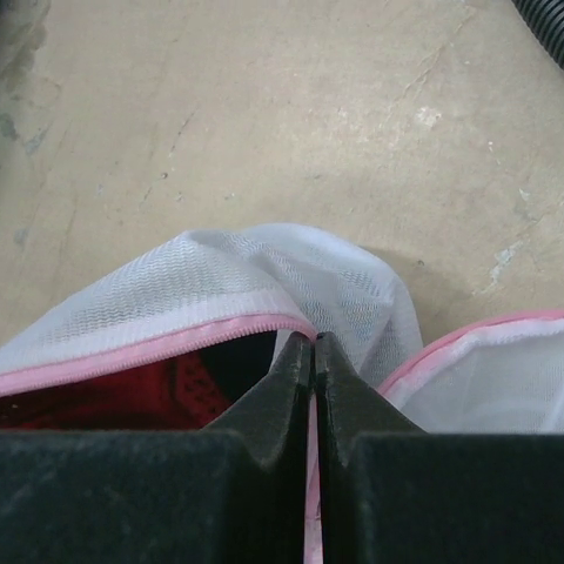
So is the pink zipper at pixel (65,373) left of the fingers, or right of them?
1. right
2. left
2
